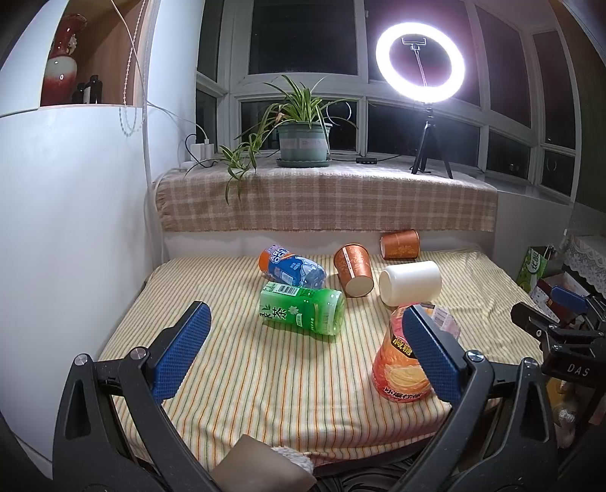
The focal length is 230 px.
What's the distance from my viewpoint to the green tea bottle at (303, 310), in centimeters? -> 31.1
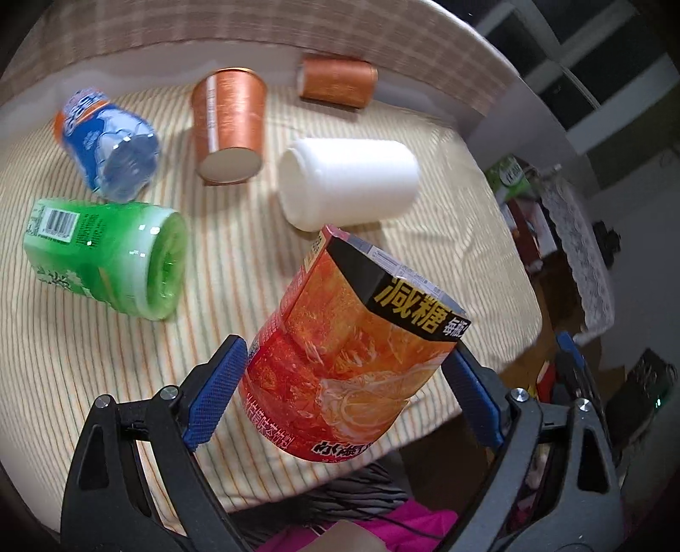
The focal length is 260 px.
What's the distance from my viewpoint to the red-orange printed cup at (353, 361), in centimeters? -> 8.0
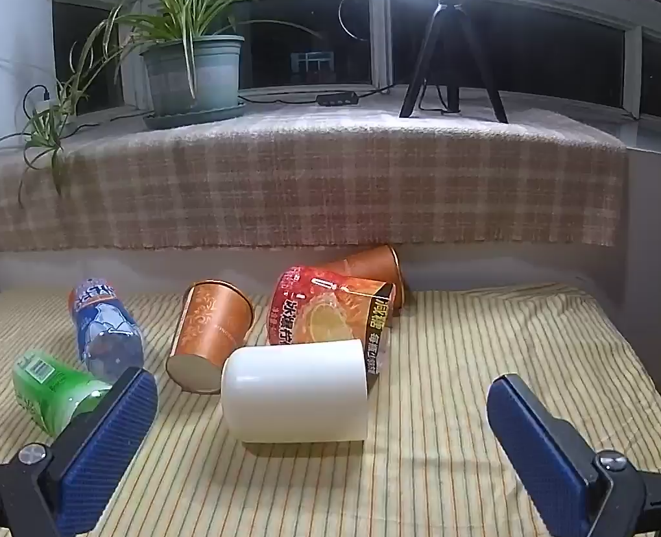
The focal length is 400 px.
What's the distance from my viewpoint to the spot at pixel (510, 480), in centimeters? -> 23.4
